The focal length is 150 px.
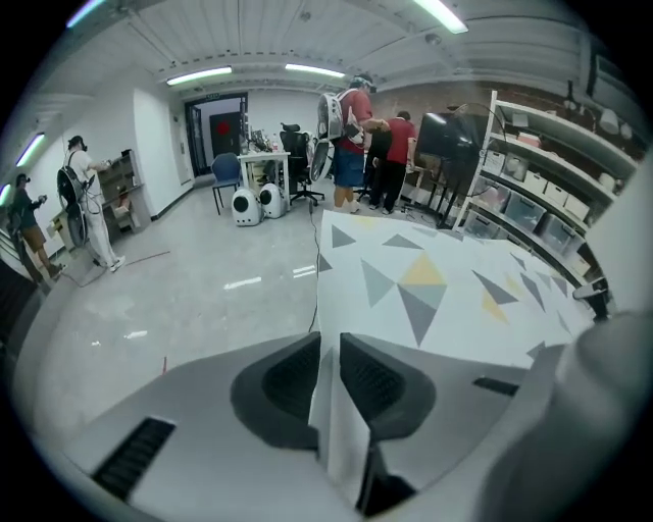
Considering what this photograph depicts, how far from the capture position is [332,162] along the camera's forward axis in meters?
1.380

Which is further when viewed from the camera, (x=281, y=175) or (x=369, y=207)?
(x=281, y=175)

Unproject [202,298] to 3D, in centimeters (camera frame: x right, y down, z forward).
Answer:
(-89.9, 26.6, 90.1)

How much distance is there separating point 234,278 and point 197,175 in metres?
5.096

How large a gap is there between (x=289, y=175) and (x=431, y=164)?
8.073 feet

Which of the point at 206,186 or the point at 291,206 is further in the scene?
the point at 206,186

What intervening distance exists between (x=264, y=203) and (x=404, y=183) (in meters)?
2.834

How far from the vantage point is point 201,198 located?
261.5 cm

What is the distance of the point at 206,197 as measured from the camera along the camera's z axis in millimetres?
2643

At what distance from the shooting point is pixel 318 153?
1378 millimetres

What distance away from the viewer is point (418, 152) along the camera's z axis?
2101 mm

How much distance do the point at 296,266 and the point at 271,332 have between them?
56.2 cm

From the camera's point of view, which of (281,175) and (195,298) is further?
(281,175)

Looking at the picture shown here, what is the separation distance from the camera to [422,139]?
6.268 feet

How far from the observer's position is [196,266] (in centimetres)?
112.6

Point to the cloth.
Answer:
(440, 295)

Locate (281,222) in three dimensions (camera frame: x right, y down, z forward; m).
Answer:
(-0.572, -0.456, 1.766)

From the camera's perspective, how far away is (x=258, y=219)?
1658 millimetres
